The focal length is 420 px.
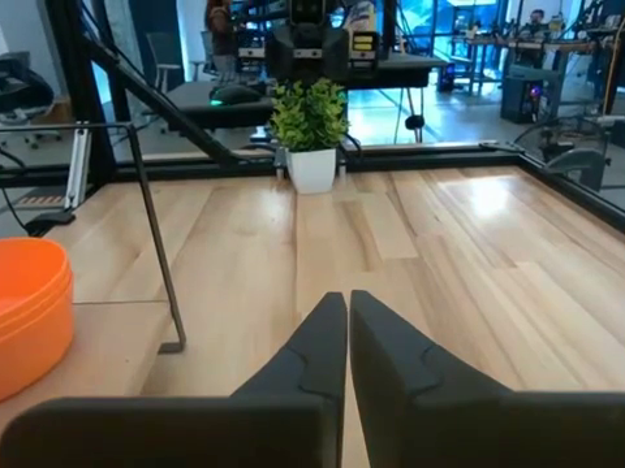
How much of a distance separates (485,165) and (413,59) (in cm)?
51.8

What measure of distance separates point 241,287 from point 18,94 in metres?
0.732

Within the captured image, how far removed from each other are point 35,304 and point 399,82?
3.524 ft

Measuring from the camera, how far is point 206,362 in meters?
0.336

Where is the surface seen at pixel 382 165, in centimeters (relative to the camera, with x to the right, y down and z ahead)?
(12.8, -12.5, 77.5)

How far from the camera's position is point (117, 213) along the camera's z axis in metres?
0.617

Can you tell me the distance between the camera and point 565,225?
54.9 cm

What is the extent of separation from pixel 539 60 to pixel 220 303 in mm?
4737

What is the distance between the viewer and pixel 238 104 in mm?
1102

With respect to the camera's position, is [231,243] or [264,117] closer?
[231,243]

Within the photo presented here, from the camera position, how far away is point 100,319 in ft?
1.030

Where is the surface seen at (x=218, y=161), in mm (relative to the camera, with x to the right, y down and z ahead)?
(-171, -130, 760)

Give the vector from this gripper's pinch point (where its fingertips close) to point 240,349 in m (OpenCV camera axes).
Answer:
(-0.070, 0.077, 0.240)

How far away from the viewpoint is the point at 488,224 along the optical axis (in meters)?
0.558

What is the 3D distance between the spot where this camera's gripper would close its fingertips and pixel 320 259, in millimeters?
374

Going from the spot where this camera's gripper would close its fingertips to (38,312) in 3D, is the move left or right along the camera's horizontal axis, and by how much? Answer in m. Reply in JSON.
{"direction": "left", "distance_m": 0.167}

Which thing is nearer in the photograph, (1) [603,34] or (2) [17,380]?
(2) [17,380]

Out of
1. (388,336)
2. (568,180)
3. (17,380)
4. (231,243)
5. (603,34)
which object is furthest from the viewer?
(603,34)

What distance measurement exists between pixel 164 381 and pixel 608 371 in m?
0.339

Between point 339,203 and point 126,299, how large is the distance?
333 mm

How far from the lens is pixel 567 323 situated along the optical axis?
373 millimetres

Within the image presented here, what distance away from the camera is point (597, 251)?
1.599 feet

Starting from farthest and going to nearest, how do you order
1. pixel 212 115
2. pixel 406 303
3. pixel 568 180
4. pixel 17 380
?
pixel 212 115 → pixel 568 180 → pixel 406 303 → pixel 17 380

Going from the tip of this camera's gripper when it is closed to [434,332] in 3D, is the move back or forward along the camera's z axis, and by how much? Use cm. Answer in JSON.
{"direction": "forward", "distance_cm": 25.6}

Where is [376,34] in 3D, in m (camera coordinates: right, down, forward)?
(0.205, -0.636, 1.339)

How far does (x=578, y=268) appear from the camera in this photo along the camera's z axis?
45.6 cm

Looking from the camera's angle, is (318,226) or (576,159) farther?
(576,159)
